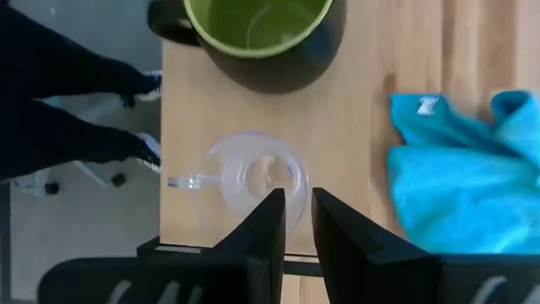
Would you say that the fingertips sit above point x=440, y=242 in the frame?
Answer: Yes.
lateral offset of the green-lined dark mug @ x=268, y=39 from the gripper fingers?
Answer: Left 0.017 metres.
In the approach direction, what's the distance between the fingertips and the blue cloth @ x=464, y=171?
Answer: 0.214 metres.
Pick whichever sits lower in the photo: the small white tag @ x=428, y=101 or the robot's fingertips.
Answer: The robot's fingertips.
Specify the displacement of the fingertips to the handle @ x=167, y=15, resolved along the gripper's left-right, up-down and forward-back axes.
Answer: Left 0.079 metres, up 0.077 metres, forward 0.095 metres.
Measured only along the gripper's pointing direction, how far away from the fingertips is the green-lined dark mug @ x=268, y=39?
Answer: 0.154 metres.
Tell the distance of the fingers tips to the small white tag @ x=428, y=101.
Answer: 0.325 metres.
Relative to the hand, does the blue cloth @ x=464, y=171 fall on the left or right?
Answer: Right.
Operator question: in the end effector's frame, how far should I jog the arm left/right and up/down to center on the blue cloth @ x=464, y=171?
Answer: Right 0.225 metres, down 0.086 metres.
